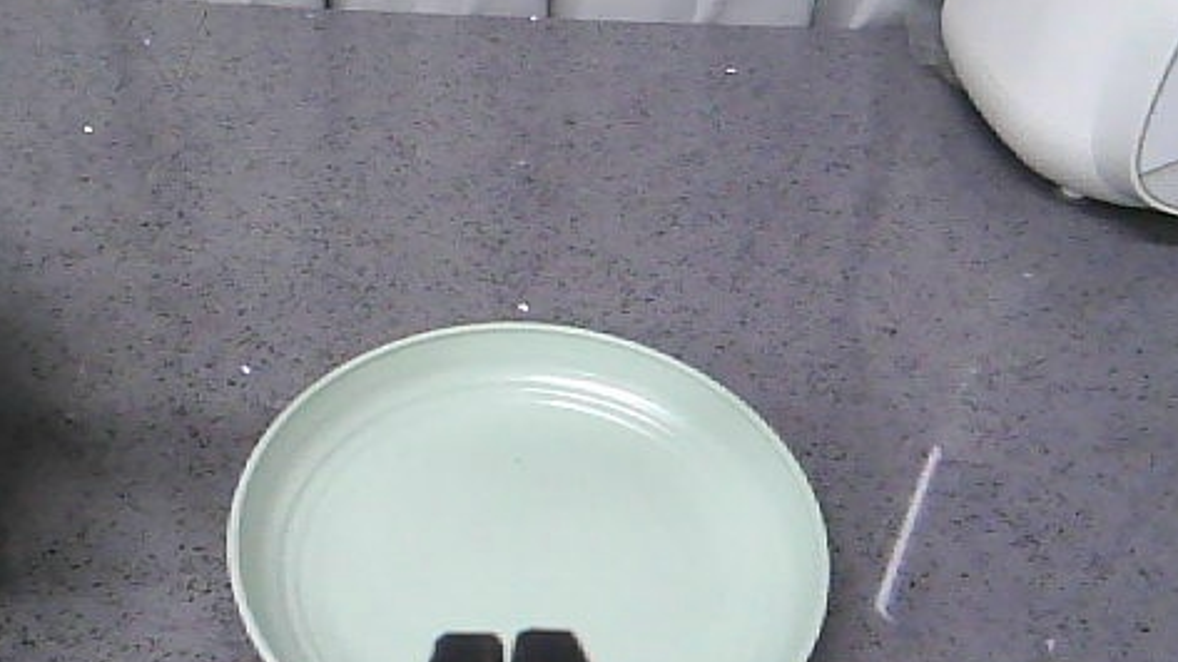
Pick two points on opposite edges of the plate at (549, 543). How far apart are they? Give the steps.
Actual size ≈ 19.5 cm
Opposite edges: (229, 520), (828, 564)
Size in the image = √((828 − 229)² + (564 − 520)²) = 601 px
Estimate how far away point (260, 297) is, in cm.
52.7
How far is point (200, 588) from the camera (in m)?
0.418
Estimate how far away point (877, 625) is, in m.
0.422
